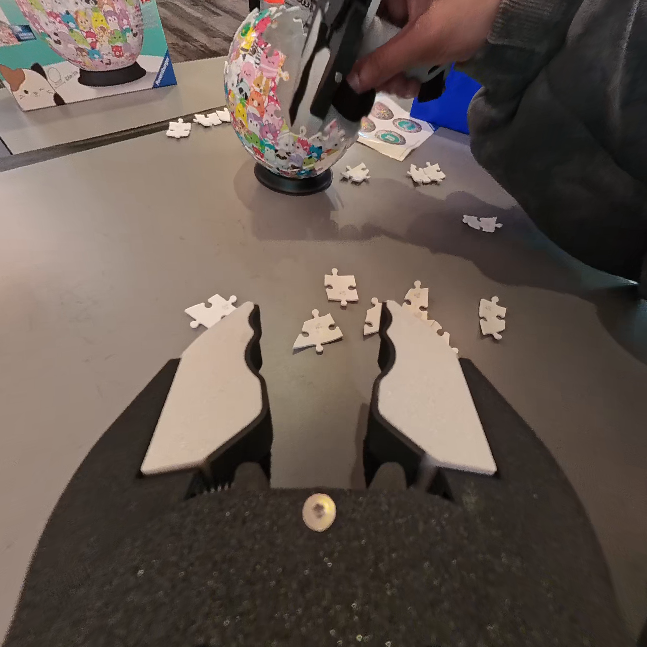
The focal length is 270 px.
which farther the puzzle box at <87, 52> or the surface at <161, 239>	puzzle box at <87, 52>
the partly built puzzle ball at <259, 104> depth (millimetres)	218
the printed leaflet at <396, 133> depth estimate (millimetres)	401
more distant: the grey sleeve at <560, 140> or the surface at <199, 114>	surface at <199, 114>
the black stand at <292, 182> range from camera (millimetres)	298
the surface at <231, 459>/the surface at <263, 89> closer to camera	surface at <231, 459>
